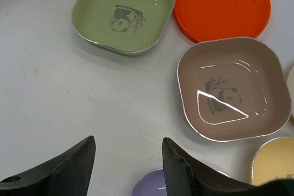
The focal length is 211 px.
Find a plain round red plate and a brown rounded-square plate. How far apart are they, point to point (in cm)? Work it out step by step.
Plain round red plate: at (222, 8), depth: about 33.8 cm
Brown rounded-square plate: at (233, 89), depth: about 31.5 cm
Offset in the image plane: about 13.4 cm
Depth offset = 33.8 - 31.5 = 2.3 cm
Straight-line distance = sqrt(offset in the image plane^2 + depth offset^2) = sqrt(13.4^2 + 2.3^2) = 13.6 cm
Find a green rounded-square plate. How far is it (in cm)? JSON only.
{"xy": [123, 16], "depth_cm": 34.9}
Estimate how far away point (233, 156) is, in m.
0.29
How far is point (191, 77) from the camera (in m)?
0.32
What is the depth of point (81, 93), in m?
0.33
